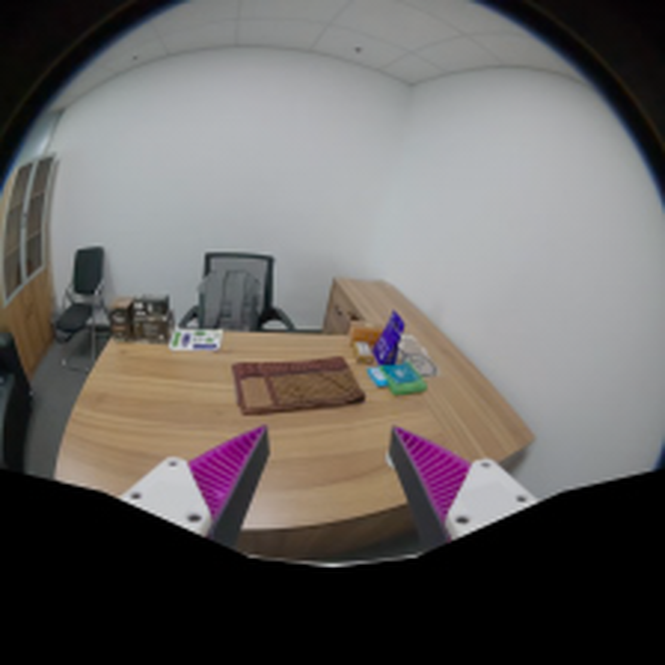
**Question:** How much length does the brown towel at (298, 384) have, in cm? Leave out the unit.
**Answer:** 36.8

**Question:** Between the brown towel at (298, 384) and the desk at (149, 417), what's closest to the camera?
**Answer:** desk

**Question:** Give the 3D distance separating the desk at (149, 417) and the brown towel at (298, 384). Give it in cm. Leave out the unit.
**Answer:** 44.4

